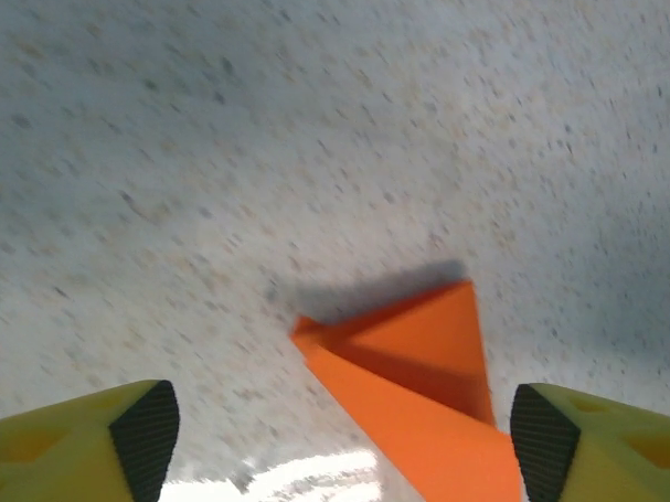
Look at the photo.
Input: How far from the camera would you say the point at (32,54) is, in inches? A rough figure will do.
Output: That's 5in.
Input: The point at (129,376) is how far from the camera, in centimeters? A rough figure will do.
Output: 15cm from the camera.
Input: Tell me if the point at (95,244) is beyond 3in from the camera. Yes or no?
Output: yes
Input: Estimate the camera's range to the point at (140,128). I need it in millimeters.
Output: The camera is 142mm from the point at (140,128).
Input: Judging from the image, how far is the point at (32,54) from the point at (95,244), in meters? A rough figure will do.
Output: They're about 0.06m apart.
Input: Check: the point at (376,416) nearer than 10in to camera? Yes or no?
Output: yes
